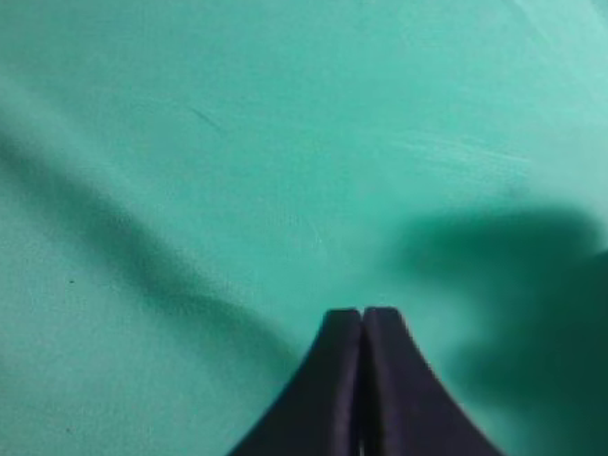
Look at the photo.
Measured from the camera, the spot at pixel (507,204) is 341 millimeters away.
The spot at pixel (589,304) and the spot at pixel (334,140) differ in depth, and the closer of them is the spot at pixel (589,304).
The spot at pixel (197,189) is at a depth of 328 millimeters.
